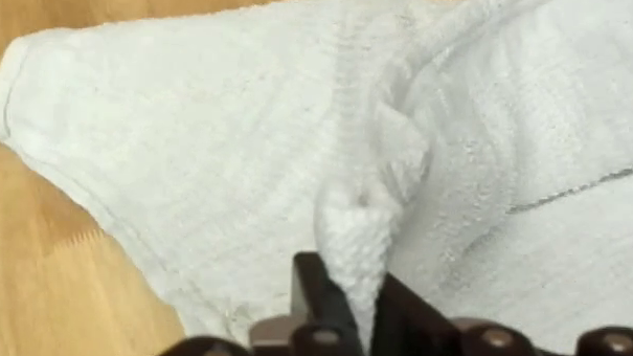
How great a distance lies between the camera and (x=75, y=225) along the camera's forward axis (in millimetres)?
409

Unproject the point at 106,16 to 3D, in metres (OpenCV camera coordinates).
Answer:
(-0.118, -0.091, 0.421)

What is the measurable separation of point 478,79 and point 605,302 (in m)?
0.110

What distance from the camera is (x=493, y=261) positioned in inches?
13.52

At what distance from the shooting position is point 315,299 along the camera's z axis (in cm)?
14.5

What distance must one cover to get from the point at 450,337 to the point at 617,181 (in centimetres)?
23.4

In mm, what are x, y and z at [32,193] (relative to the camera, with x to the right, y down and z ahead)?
(-160, 8, 417)

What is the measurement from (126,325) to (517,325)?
7.58 inches

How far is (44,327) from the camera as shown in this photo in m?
0.405

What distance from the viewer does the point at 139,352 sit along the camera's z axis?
15.36 inches

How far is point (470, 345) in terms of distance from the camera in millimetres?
128

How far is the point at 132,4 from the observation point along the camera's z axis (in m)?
0.419

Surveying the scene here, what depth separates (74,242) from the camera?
1.336ft

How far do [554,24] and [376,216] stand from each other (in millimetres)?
192

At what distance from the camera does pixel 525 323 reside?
1.126 ft

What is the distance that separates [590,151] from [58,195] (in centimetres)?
26.7

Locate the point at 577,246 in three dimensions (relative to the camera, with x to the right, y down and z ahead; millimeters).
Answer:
(108, 29, 341)
